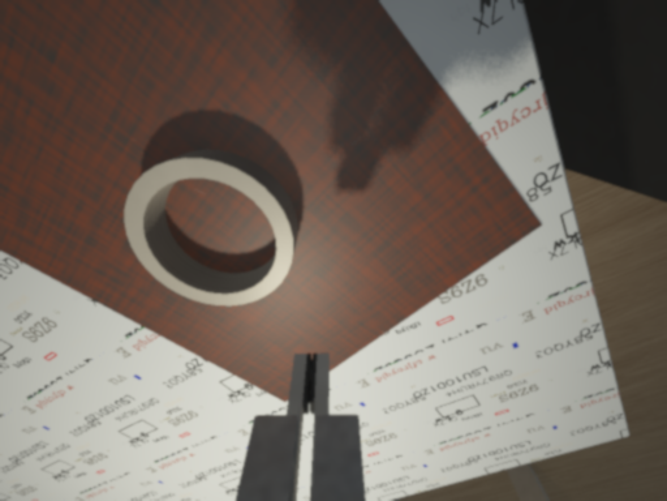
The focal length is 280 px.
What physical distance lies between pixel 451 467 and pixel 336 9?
1.533ft

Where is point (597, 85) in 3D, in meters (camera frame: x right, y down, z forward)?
(0.481, -0.300, 0.507)

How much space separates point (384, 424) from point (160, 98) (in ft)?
1.13

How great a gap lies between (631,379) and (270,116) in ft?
7.68

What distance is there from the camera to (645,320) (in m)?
1.34

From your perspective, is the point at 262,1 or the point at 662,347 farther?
the point at 662,347

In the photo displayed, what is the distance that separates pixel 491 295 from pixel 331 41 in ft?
0.66

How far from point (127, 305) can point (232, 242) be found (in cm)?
10.8

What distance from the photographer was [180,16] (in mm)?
131

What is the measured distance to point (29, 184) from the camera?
17.0cm

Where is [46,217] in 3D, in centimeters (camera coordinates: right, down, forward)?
(-18.6, -2.2, 18.1)

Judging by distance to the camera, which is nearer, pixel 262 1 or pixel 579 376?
pixel 262 1

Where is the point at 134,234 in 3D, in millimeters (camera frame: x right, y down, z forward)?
(-114, -9, 160)

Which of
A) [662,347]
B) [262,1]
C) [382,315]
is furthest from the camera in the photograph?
[662,347]

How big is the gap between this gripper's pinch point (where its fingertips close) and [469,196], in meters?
0.14

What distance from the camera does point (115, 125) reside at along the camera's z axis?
0.15m

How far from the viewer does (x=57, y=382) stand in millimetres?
266

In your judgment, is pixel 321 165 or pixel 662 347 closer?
pixel 321 165

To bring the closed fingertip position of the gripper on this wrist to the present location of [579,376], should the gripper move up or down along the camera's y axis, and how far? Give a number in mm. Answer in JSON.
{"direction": "down", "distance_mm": 67}

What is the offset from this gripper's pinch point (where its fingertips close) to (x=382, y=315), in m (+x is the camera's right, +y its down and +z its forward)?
(0.049, 0.000, 0.091)

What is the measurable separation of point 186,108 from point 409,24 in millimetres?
121

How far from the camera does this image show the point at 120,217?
18.1 cm

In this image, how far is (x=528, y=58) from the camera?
0.14 meters

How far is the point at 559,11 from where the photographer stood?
498mm

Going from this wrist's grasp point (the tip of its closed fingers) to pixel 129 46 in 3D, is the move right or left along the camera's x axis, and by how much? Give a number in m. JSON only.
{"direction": "left", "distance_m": 0.090}

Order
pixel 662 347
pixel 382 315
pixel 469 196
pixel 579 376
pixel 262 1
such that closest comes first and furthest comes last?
pixel 262 1, pixel 469 196, pixel 382 315, pixel 579 376, pixel 662 347

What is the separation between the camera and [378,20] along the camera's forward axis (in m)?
0.13
